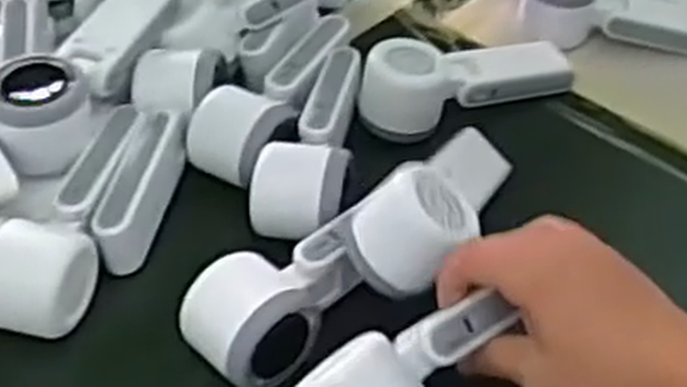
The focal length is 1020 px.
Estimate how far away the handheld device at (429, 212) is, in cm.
60.3
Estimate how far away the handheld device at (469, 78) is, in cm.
73.5
